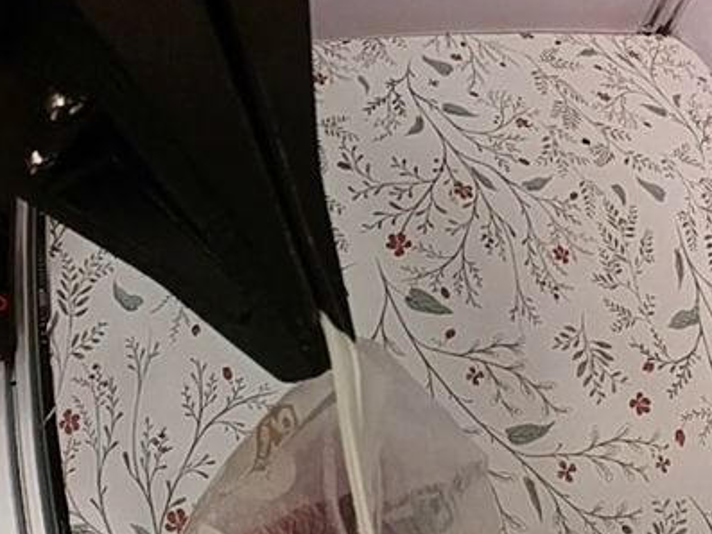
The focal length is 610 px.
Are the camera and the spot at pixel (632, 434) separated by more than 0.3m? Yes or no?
yes

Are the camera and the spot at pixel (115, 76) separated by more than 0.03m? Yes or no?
yes

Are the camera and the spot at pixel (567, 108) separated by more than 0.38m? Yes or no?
yes

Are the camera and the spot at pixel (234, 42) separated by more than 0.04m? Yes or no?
yes

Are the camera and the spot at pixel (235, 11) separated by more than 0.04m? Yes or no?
yes

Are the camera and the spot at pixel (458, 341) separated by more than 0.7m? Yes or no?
no

